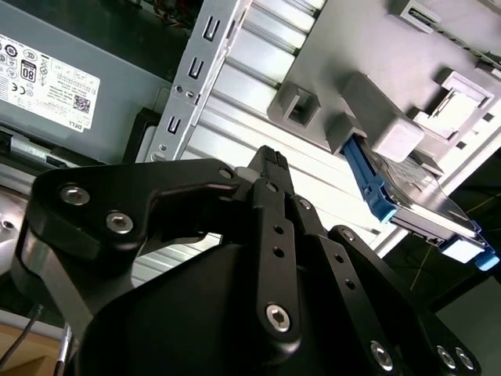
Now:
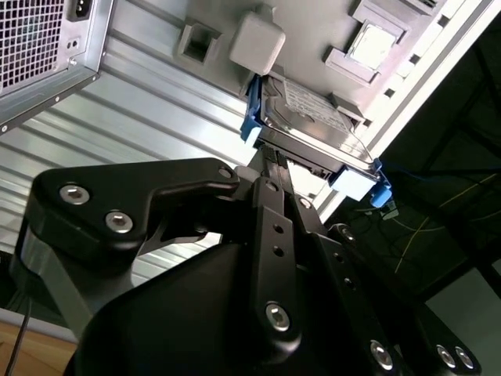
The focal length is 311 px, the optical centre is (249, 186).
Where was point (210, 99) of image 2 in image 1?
[295, 149]
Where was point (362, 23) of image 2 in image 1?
[448, 91]
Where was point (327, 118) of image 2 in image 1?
[424, 182]
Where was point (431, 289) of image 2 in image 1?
[446, 297]
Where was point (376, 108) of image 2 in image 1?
[449, 160]
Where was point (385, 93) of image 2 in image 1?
[457, 145]
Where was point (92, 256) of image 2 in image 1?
on the gripper
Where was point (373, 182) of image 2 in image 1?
[481, 249]
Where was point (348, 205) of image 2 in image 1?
hidden
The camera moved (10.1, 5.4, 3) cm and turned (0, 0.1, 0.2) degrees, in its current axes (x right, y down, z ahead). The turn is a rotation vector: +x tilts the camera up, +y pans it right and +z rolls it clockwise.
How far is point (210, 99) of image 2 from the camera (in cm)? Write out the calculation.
Same point in image 1: (295, 149)
Lens distortion: small
Without the rotation = (295, 149) rotated by (0, -0.1, -0.2) degrees = (294, 149)
Disparity in x = 294 - 210 = 84 px
Pixels from centre = 294 - 249 = 45 px
Depth = (focal length · move right - pixels from centre · move ahead) / disparity = (311 · 10.1 - 45 · 3) / 84 = (3141.1 - 135) / 84 = 3006.1 / 84 = 35.8 cm
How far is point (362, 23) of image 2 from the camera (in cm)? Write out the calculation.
Same point in image 1: (448, 91)
Lens distortion: small
Without the rotation = (448, 91) rotated by (0, -0.1, -0.2) degrees = (447, 90)
Disparity in x = 447 - 362 = 85 px
Pixels from centre = 447 - 249 = 198 px
Depth = (focal length · move right - pixels from centre · move ahead) / disparity = (311 · 10.1 - 198 · 3) / 85 = (3141.1 - 594) / 85 = 2547.1 / 85 = 30.0 cm
